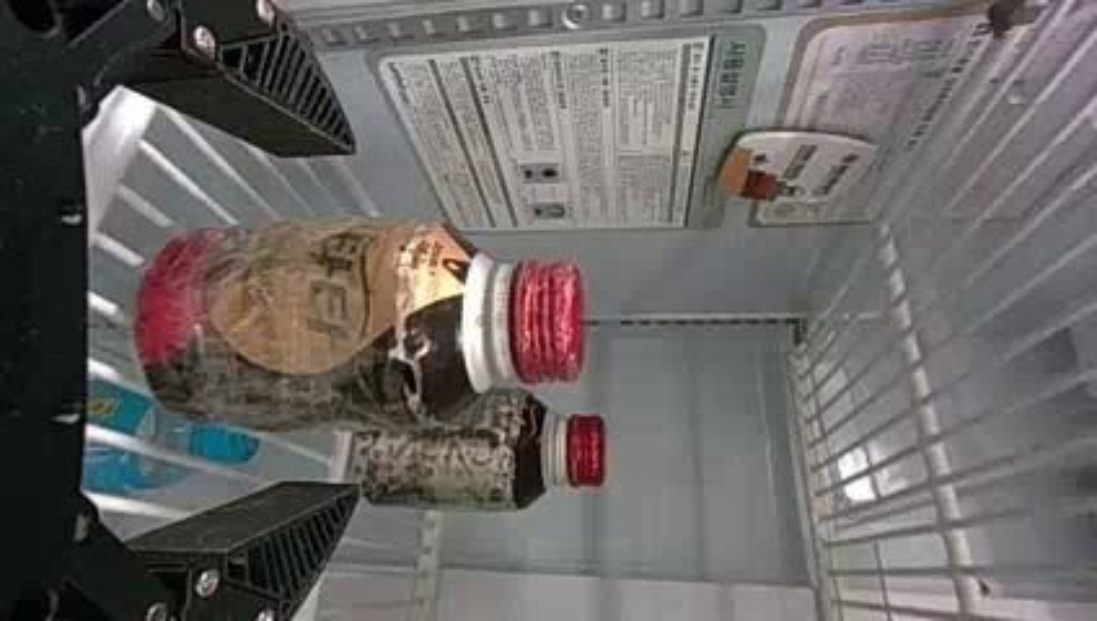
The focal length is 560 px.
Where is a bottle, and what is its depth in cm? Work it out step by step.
Pixel: (345, 322)
Edges: (135, 328), (580, 319)
Size in pixels = sqrt((580 - 135)**2 + (328 - 319)**2) = 445 px
Real size ~ 12.6 cm
Distance from the camera = focal length * real size / size in pixels = 560 * 12.6 / 445 = 15.9 cm
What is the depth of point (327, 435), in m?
0.280
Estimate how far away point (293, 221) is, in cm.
17.1
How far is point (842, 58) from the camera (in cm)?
22.3
